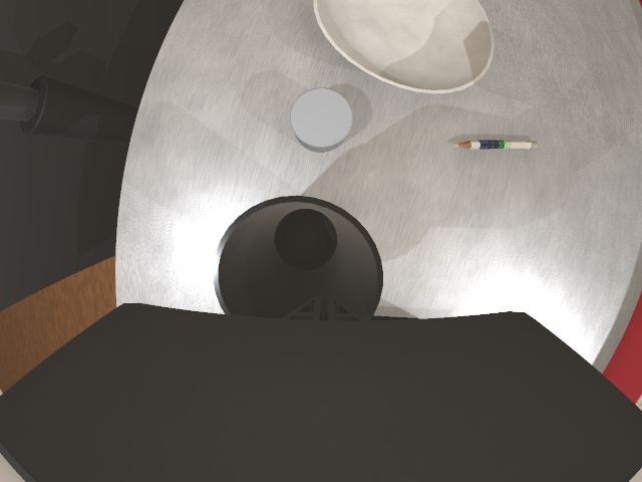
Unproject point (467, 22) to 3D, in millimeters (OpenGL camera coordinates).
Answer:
(147, 218, -170)

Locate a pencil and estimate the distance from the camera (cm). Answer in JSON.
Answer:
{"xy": [498, 144], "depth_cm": 21.0}

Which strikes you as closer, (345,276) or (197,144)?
(345,276)

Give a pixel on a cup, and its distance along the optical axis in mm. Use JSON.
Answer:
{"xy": [296, 259], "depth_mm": 238}

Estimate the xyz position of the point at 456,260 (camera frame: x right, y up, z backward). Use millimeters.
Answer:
(139, -20, -245)

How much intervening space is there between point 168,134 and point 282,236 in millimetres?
154

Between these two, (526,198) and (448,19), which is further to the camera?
(526,198)

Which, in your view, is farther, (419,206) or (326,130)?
(419,206)

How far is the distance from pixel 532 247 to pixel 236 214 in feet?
1.081

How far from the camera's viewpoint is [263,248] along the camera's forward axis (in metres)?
0.204

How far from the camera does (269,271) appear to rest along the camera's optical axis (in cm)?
20.4

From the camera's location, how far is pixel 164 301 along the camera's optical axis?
0.252 meters

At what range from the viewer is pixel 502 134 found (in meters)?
0.216

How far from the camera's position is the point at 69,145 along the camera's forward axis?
32.9cm

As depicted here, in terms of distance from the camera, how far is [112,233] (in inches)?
22.01

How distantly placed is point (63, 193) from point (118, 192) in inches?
7.74

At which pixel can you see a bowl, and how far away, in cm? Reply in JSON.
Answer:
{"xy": [411, 40], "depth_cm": 19.3}

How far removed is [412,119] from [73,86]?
1.571 ft

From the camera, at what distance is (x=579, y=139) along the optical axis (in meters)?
0.212

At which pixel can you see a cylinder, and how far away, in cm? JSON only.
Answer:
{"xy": [321, 119], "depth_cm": 18.0}

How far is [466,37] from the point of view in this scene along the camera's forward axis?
0.584ft
